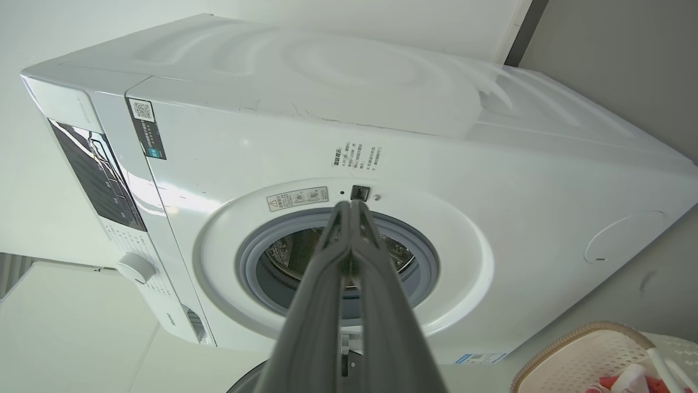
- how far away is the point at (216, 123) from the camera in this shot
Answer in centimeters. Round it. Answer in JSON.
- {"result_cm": 26}
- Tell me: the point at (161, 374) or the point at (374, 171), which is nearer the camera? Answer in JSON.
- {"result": "point at (374, 171)"}
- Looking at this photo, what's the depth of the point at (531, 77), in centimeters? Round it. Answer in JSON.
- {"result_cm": 65}
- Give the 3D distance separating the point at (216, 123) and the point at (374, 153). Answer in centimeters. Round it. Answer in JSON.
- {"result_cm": 16}
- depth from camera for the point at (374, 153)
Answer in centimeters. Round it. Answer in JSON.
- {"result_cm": 28}
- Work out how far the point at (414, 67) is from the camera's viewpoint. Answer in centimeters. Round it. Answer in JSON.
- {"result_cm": 51}
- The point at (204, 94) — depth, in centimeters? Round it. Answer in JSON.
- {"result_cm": 26}
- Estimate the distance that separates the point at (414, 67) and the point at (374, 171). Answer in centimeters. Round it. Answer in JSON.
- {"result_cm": 32}
